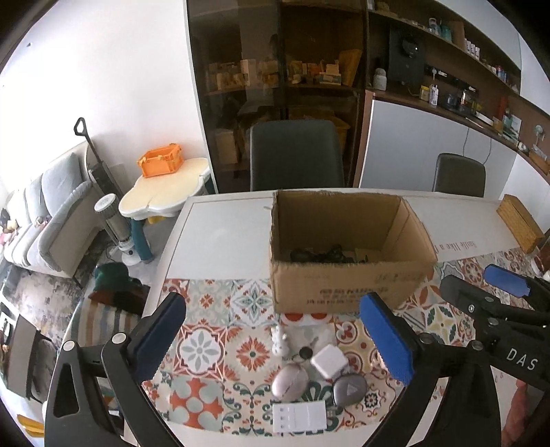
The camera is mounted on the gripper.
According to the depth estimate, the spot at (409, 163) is 0.95 m from the camera.
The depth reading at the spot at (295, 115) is 1.04 m.
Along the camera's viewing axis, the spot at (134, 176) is 1.49 m out.
